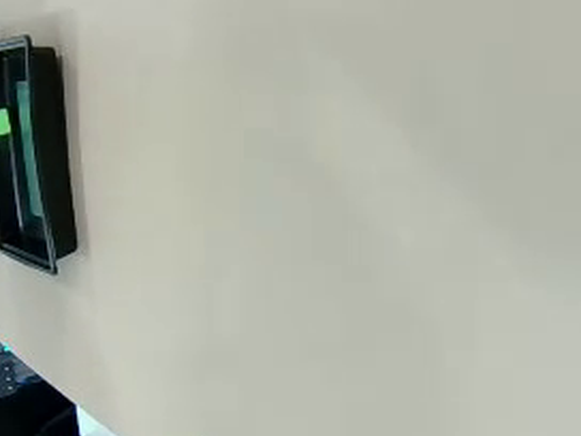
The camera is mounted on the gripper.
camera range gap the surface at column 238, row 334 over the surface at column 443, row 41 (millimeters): 150
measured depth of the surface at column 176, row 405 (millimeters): 537
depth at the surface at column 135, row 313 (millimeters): 557
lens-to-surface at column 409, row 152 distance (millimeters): 334
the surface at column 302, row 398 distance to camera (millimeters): 422
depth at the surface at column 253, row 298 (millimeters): 442
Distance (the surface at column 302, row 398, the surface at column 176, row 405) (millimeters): 149
